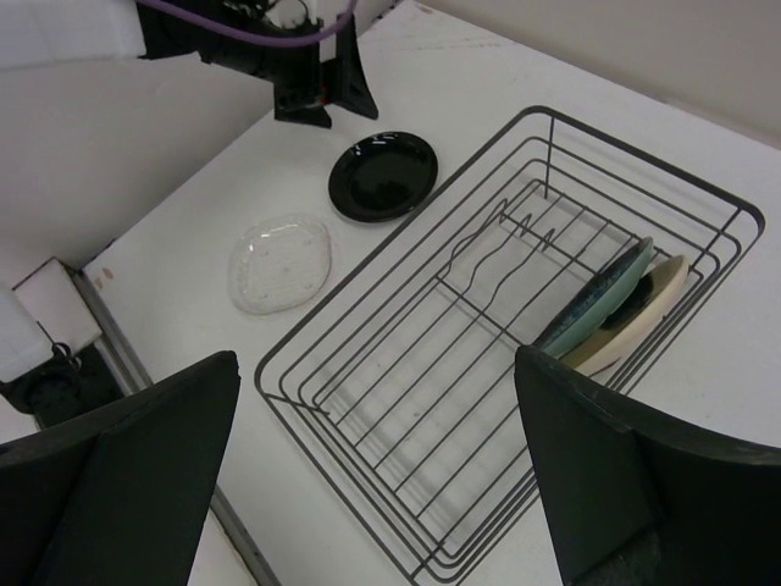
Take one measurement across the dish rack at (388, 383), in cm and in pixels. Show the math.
Real size: about 44.5 cm
Edges: (338, 493), (668, 163)
Size in the image = sqrt((668 - 338)^2 + (493 - 163)^2) = 467 px
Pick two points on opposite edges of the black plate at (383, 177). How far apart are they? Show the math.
Real size: about 14.8 cm
Edges: (333, 202), (434, 152)
Size in the image = sqrt((434 - 333)^2 + (202 - 152)^2) = 113 px
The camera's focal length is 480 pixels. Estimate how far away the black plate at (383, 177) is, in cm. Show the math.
Distance = focal length * real size / size in the image = 480 * 14.8 / 113 = 62.9 cm
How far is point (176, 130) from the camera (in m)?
0.751
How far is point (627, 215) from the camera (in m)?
0.542
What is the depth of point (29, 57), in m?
0.357
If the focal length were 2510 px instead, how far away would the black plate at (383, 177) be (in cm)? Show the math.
Distance = focal length * real size / size in the image = 2510 * 14.8 / 113 = 328.7 cm
